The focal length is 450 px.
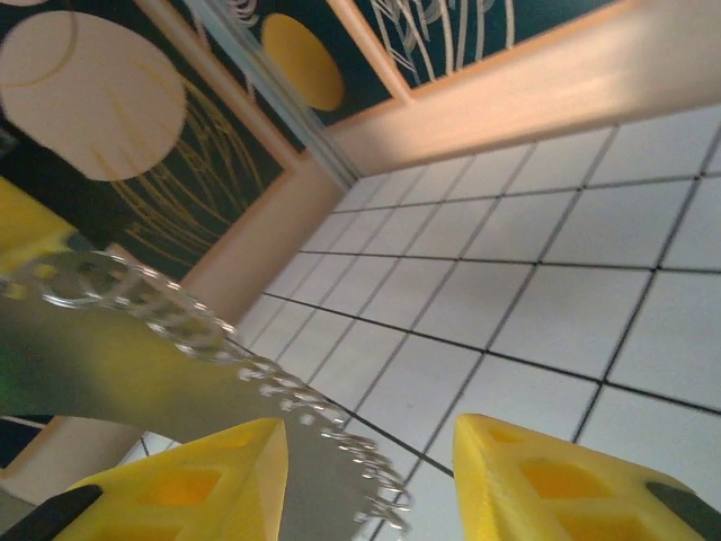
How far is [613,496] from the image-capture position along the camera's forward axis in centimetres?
6.0

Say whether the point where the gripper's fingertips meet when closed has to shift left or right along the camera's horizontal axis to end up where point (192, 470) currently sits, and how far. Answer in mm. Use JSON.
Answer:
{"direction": "left", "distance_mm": 29}

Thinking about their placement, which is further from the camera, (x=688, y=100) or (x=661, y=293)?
(x=688, y=100)

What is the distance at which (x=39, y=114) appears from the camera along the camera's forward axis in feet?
2.149

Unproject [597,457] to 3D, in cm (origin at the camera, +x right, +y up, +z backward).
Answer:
(3.8, -2.9, -7.0)

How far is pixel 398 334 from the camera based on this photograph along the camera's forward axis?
1.536ft

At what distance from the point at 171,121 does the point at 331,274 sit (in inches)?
15.39

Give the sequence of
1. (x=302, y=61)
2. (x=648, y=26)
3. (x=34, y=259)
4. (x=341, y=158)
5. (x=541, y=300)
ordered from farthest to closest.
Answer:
(x=341, y=158) > (x=302, y=61) > (x=648, y=26) > (x=541, y=300) > (x=34, y=259)

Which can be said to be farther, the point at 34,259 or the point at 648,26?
the point at 648,26

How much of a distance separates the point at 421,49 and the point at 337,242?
314mm

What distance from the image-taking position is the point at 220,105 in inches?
31.28

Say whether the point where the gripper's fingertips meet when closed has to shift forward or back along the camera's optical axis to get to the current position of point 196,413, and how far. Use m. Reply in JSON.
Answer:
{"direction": "forward", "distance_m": 0.052}

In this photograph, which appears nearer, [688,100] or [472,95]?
[688,100]

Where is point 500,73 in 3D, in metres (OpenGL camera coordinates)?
(0.173, 0.248, -0.546)

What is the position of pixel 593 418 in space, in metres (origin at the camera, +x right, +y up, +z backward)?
(0.148, -0.091, -0.281)

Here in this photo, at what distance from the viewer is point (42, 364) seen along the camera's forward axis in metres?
0.128

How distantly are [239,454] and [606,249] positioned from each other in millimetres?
374

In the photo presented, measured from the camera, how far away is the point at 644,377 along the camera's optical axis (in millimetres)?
278

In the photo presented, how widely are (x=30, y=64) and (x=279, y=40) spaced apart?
1.223 ft

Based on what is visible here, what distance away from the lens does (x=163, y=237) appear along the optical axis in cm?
75.7

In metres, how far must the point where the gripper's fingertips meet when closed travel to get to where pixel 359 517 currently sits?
0.092

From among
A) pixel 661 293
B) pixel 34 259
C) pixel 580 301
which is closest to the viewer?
pixel 34 259

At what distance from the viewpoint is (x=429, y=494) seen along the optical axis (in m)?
0.317

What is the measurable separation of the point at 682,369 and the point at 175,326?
28.7cm

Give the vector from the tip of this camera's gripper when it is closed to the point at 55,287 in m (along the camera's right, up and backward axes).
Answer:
(-0.087, 0.031, -0.029)

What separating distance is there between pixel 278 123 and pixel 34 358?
798 mm

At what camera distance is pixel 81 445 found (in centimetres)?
70.1
